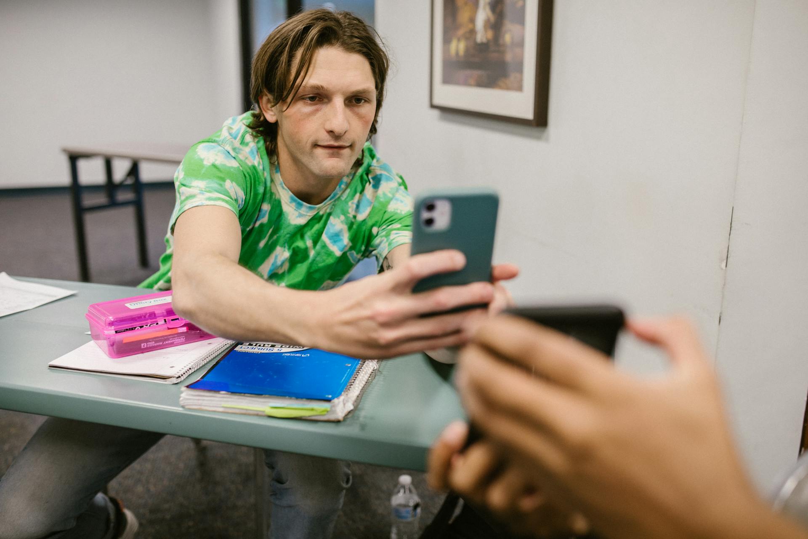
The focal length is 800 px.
Between the black smartphone seen at 575,326 and the blue spiral notebook seen at 281,383, the greater distance from the camera belongs to the blue spiral notebook.
From the viewpoint of this photo, the pink plastic pencil box is 1.01m away.
